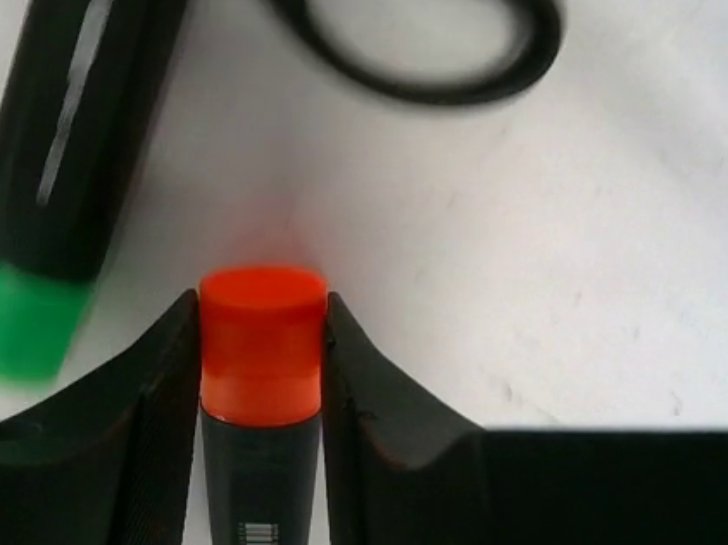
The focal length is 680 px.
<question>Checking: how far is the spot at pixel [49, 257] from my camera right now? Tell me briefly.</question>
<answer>Approximately 12.8 cm.</answer>
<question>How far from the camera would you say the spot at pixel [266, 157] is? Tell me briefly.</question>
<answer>Somewhere near 13.6 cm.</answer>
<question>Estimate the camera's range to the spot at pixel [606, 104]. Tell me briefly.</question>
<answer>The spot at pixel [606, 104] sits about 13.5 cm away.</answer>
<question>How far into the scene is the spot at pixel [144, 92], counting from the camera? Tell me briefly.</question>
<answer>Roughly 11.7 cm.</answer>
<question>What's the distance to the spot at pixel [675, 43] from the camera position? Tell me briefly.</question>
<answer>13.0 cm, roughly.</answer>
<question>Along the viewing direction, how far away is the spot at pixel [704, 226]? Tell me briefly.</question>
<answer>15.4 cm or so.</answer>
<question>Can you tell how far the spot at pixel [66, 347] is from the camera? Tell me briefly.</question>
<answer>Approximately 14.8 cm.</answer>
